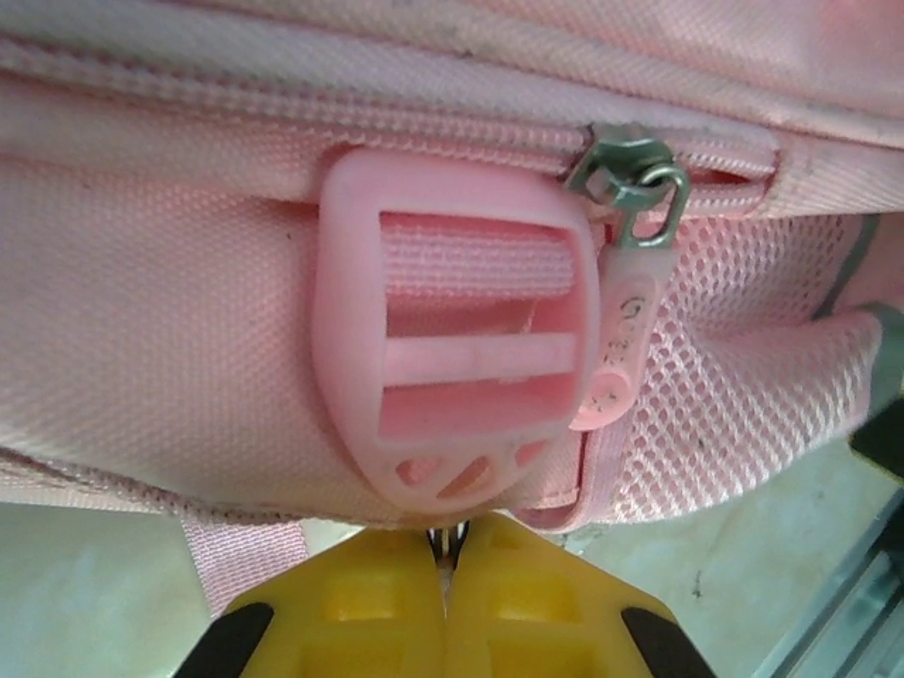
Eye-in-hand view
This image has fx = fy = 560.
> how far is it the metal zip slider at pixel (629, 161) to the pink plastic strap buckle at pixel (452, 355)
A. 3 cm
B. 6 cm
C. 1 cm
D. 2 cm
A.
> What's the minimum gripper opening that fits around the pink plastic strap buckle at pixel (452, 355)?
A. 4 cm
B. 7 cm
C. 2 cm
A.
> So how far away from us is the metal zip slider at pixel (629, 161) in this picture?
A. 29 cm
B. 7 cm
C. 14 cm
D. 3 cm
B.
